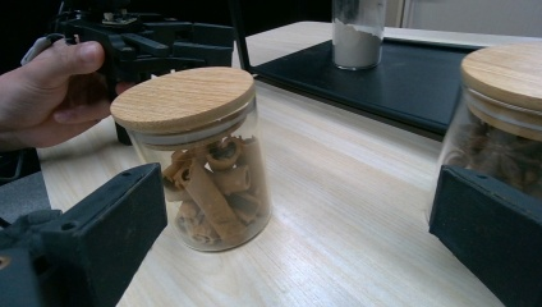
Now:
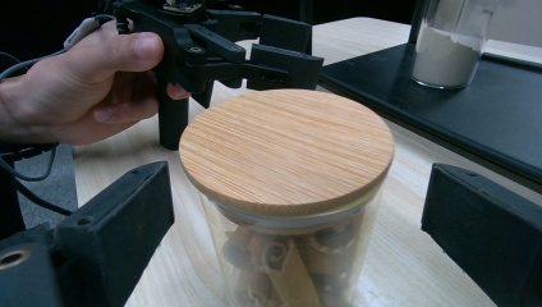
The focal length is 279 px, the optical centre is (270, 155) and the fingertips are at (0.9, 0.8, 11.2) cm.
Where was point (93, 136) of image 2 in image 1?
[56, 137]
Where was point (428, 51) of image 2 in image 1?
[340, 40]
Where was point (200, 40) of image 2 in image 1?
[133, 43]
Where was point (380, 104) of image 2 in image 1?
[307, 86]
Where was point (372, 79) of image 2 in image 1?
[302, 69]
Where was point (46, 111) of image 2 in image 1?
[11, 117]
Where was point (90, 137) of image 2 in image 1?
[53, 138]
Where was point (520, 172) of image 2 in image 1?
[422, 126]
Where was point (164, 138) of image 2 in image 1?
[121, 134]
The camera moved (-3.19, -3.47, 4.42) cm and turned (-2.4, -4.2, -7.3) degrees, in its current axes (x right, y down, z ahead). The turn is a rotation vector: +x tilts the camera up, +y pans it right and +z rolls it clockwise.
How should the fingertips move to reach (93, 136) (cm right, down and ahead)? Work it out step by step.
Same point in image 1: (56, 137)
Lens distortion: small
Corrected for the turn = (56, 137) rotated by (2.4, 4.2, 7.3) degrees = (90, 102)
Shift in y = 102 - 136 = -34 px
Pixels from centre = 102 - 155 = -53 px
Depth = (focal length * move down - pixels from centre * move ahead) / shift = (279 * (-3.47) - (-53) * 4.42) / (-34) = (-968.13 - (-234.26)) / (-34) = -733.87 / (-34) = 21.6 cm
Right of the camera = (x - centre x) * depth / focal length = (93 - 270) * 21.6 / 279 = -13.7 cm
Down from the camera = (y - centre y) * depth / focal length = (136 - 155) * 21.6 / 279 = -1.5 cm
Offset = (right, down, depth) - fingertips = (-13.7, -1.5, 21.6) - (0.9, 0.8, 11.2) = (-14.6, -2.3, 10.4) cm
Would the fingertips close on that exact spot? no
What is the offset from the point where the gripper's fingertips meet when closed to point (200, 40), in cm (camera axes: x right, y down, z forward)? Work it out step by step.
Same point in image 1: (133, 43)
Lens distortion: small
Corrected for the turn = (133, 43) rotated by (2.4, 4.2, 7.3) degrees = (171, 18)
Shift in x = 171 - 200 = -29 px
Pixels from centre = 171 - 270 = -99 px
Depth = (focal length * move right - pixels from centre * move ahead) / shift = (279 * (-3.19) - (-99) * 4.42) / (-29) = (-890.01 - (-437.58)) / (-29) = -452.43 / (-29) = 15.6 cm
Right of the camera = (x - centre x) * depth / focal length = (200 - 270) * 15.6 / 279 = -3.9 cm
Down from the camera = (y - centre y) * depth / focal length = (40 - 155) * 15.6 / 279 = -6.4 cm
Offset = (right, down, depth) - fingertips = (-3.9, -6.4, 15.6) - (0.9, 0.8, 11.2) = (-4.8, -7.2, 4.4) cm
Would the fingertips close on that exact spot? no
